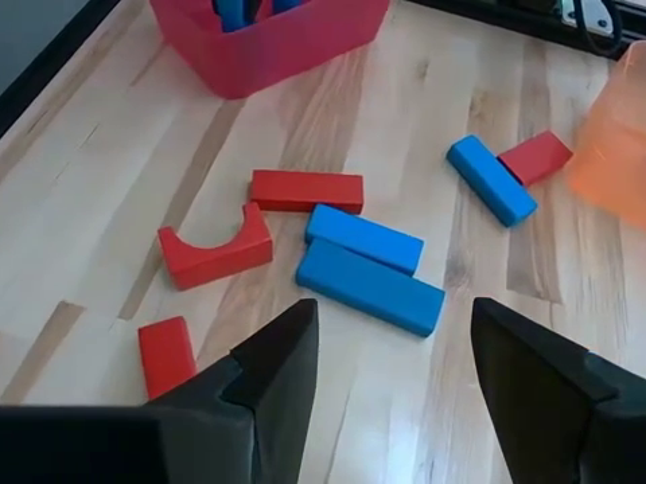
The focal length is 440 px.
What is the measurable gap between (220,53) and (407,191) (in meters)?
0.163

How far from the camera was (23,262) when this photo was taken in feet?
0.895

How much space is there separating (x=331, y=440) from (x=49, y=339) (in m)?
0.168

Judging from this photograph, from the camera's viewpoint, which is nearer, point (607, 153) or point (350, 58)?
point (607, 153)

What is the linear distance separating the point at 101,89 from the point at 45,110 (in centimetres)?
4.2

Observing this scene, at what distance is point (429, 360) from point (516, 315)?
0.599 feet

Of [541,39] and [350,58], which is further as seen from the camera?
[541,39]

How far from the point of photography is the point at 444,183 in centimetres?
32.8

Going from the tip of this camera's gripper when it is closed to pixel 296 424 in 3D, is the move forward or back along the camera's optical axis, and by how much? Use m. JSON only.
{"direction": "back", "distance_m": 0.024}

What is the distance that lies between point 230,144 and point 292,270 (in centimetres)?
11.3

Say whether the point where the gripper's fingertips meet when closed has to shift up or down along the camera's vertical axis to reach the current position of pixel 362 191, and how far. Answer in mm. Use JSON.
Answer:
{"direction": "up", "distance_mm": 54}

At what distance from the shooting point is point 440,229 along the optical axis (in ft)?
1.012

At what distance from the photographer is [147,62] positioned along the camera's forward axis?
0.361 meters

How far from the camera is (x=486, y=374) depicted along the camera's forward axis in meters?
0.090

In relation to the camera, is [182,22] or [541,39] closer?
[182,22]

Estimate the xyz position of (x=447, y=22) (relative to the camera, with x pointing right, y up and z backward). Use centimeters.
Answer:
(12.4, 21.9, -42.4)

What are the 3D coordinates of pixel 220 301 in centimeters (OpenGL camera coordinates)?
(-6.2, -3.7, -27.1)

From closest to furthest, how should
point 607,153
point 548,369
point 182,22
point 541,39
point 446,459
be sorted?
point 548,369 → point 446,459 → point 607,153 → point 182,22 → point 541,39

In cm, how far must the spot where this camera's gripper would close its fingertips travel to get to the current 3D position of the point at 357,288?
15.8

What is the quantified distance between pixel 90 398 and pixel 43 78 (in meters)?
0.247

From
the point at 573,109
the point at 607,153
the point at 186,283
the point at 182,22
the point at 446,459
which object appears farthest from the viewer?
the point at 573,109

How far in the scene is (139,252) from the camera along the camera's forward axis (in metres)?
0.282

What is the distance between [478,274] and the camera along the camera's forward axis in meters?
0.293

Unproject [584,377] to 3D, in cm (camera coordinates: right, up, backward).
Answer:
(4.0, -2.1, -6.3)

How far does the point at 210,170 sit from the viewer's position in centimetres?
31.6

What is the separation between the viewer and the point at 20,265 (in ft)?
0.892

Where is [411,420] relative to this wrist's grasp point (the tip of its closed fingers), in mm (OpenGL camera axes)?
(32, -83, -137)
